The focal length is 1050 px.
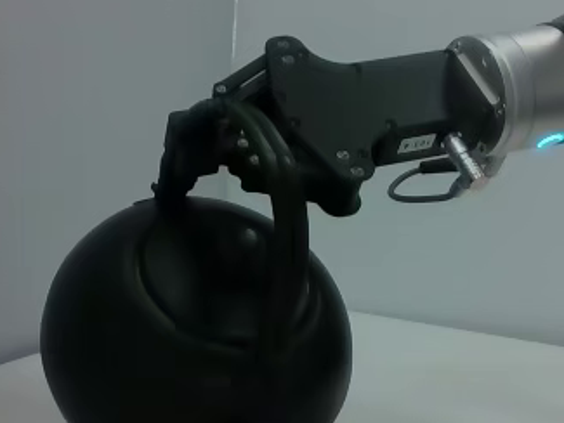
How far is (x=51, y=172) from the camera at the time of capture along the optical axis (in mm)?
734

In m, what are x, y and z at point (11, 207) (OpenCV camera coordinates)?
(-0.181, -0.003, 0.700)

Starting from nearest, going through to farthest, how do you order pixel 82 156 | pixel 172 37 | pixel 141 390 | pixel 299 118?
pixel 141 390 < pixel 299 118 < pixel 82 156 < pixel 172 37

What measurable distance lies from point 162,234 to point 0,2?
1.113 feet

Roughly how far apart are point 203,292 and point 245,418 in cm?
4.8

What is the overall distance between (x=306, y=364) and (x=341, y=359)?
0.025 metres

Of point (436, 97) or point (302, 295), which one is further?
point (436, 97)

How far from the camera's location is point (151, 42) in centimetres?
83.1

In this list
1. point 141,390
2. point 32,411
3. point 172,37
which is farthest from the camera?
point 172,37

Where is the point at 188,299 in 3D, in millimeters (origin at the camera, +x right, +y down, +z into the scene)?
(-34, 32, 377)

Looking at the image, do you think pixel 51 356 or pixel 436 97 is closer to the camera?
pixel 51 356

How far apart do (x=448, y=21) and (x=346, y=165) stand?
0.502 metres

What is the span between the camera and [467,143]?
444 millimetres

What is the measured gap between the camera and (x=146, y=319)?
0.371m

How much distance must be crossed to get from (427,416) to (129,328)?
12.63 inches

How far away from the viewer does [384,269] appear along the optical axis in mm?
925

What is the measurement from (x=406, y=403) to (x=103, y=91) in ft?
1.040

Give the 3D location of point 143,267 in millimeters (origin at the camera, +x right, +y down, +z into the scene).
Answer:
(-51, 21, 382)

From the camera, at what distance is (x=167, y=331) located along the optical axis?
0.368m

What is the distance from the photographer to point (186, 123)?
1.291 feet

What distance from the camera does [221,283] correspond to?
38.3 cm

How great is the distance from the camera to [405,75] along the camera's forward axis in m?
0.438

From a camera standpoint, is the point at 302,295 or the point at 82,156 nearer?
the point at 302,295
